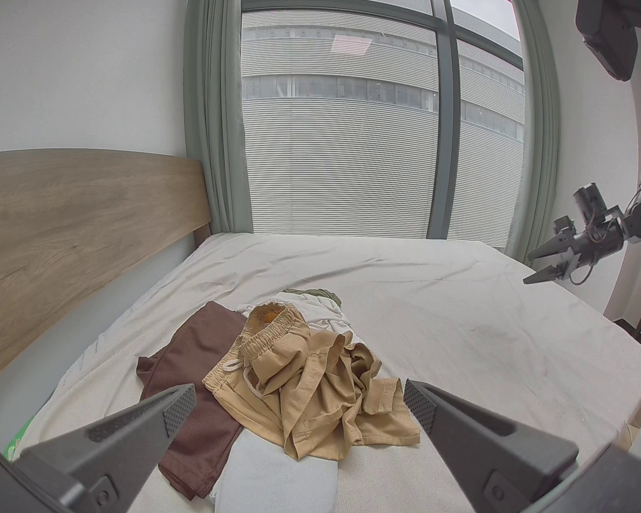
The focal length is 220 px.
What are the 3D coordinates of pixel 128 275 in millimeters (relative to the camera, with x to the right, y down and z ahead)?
(-652, 55, 603)

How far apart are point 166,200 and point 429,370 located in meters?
1.09

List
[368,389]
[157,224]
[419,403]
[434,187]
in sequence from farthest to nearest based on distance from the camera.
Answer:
[434,187], [157,224], [368,389], [419,403]

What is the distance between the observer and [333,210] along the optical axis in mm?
1523

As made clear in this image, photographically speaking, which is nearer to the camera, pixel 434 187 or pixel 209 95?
pixel 209 95

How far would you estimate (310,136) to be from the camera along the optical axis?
1.37 meters

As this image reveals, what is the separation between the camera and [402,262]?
1.01m

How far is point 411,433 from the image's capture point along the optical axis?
27.7cm

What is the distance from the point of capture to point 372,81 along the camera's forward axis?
1.29 m

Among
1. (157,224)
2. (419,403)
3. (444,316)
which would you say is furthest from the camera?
(157,224)

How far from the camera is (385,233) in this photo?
5.304 feet

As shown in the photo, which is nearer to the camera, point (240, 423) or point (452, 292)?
point (240, 423)

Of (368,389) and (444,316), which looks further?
(444,316)

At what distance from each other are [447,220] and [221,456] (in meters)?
1.78

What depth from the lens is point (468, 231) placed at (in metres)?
1.59

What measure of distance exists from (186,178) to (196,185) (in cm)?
11.9

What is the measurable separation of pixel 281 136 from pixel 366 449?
1546 millimetres

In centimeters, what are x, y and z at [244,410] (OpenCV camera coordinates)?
(-10.7, 22.4, 27.0)

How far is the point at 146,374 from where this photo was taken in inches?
11.09

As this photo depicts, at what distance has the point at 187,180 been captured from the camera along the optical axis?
1.02 meters

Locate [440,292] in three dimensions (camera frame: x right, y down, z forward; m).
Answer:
(0.438, 0.122, 0.761)

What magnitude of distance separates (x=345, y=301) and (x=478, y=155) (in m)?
1.59

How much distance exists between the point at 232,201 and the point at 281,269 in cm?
70.3
